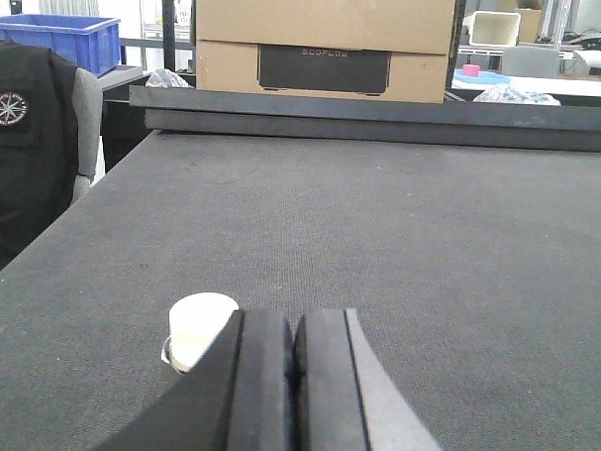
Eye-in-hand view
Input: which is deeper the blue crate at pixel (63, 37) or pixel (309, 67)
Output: the blue crate at pixel (63, 37)
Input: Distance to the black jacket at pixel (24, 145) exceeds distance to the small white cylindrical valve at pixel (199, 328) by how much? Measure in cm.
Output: 65cm
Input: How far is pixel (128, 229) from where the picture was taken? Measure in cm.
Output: 53cm
